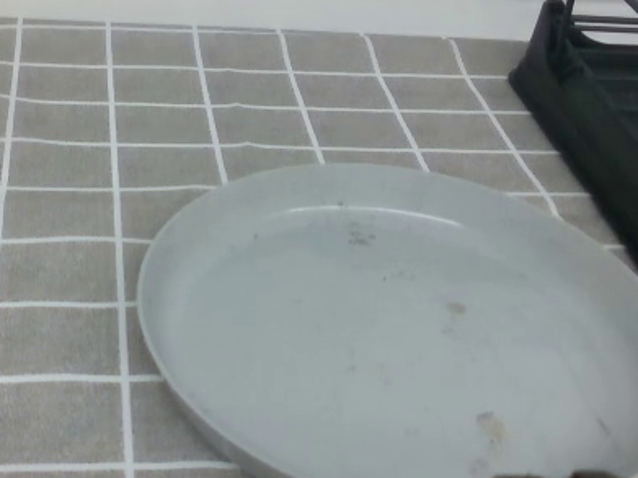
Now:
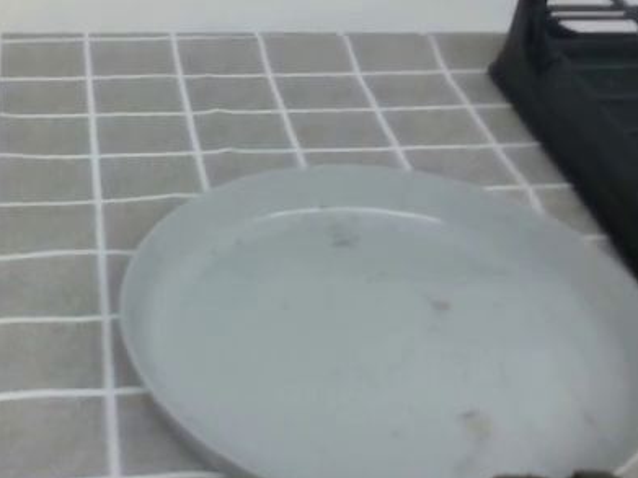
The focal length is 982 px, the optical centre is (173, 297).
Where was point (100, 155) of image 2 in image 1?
[119, 144]
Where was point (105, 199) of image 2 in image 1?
[122, 188]
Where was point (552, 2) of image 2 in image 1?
[576, 12]
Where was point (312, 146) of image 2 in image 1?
[330, 144]
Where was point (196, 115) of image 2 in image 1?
[215, 108]
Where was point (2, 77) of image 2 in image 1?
[22, 62]
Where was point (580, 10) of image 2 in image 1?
[604, 22]
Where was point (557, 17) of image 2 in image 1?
[580, 27]
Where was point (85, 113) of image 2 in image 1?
[105, 101]
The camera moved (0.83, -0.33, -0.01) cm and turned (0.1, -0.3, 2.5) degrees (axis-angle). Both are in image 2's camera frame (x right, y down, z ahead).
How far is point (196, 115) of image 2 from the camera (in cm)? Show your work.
Match in image 1: (215, 108)
Lens distortion: small
Corrected for the turn = (215, 108) rotated by (-0.1, 0.3, -2.5) degrees = (212, 108)
Disparity in x = 212 - 196 = 16 px
Pixels from centre = 212 - 173 = 39 px
Depth = (focal length * move right - pixels from centre * move ahead) / disparity = (982 * 0.83 - 39 * (-0.01)) / 16 = (815.06 - (-0.39)) / 16 = 815.45 / 16 = 51.0 cm
